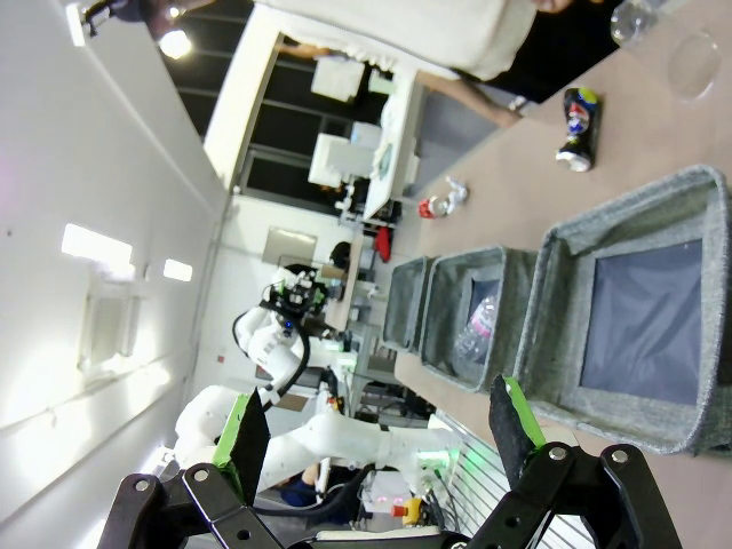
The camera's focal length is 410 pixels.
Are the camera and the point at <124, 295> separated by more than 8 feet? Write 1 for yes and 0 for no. 1
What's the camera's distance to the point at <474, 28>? 2.1 feet
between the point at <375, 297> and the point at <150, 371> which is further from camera The point at <150, 371>
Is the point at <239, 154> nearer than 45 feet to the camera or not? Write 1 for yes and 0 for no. 1
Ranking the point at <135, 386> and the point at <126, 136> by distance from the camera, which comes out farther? The point at <135, 386>
